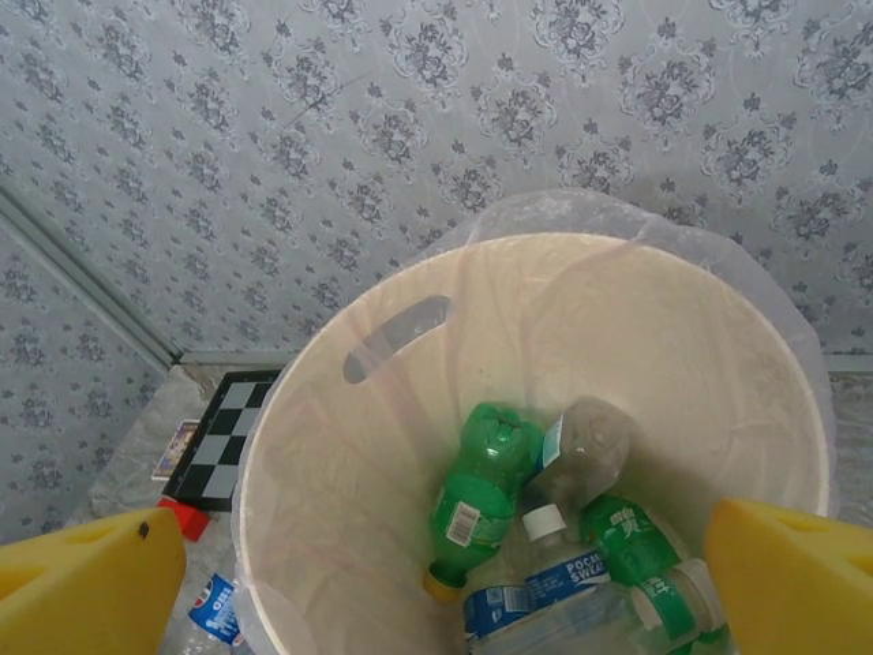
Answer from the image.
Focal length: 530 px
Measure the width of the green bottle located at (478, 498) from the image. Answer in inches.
2.2

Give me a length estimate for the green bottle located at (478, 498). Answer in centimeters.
14.9

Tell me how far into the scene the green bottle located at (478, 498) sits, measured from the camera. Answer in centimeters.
39.5

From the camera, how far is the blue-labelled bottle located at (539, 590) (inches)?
15.2

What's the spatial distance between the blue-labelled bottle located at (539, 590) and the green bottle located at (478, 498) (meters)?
0.079

